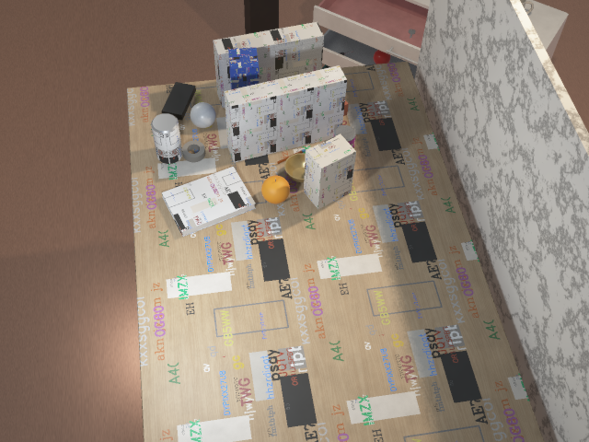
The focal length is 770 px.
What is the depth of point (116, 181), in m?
3.102
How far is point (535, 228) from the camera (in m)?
1.558
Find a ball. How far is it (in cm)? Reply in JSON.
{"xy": [202, 115], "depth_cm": 197.7}
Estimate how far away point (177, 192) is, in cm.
187.4
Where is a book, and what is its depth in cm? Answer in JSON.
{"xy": [208, 201], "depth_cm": 186.1}
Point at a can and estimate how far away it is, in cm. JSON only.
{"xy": [167, 138], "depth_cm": 187.2}
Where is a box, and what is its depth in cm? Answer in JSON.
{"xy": [284, 112], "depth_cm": 187.7}
